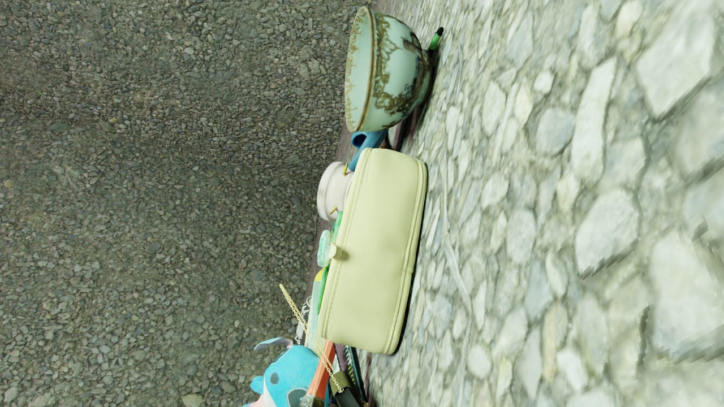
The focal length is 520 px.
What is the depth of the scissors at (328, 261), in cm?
60.0
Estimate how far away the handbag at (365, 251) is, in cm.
60.0
